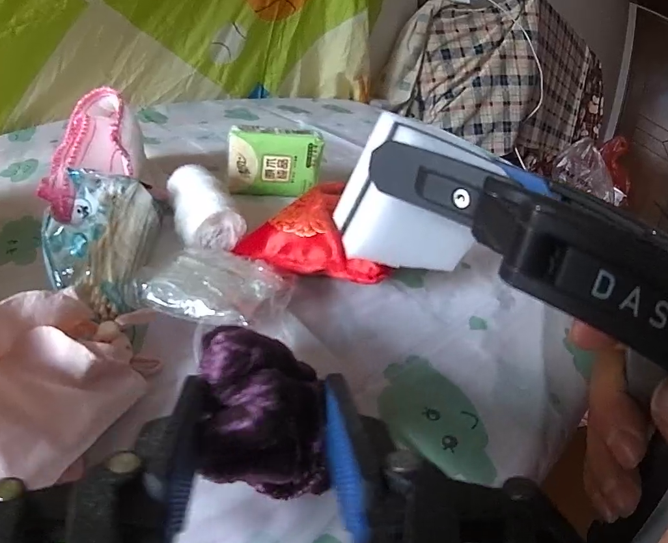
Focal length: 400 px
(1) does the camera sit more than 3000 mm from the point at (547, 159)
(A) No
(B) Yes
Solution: (A)
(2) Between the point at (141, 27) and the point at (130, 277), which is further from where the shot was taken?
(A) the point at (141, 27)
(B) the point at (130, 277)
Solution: (A)
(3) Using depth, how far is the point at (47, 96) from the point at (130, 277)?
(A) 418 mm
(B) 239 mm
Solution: (A)
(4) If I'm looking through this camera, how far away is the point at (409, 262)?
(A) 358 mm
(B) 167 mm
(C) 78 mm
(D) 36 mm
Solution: (B)
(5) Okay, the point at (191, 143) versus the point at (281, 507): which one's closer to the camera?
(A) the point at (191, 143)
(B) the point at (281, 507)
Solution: (B)
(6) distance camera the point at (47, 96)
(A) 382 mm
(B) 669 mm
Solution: (A)
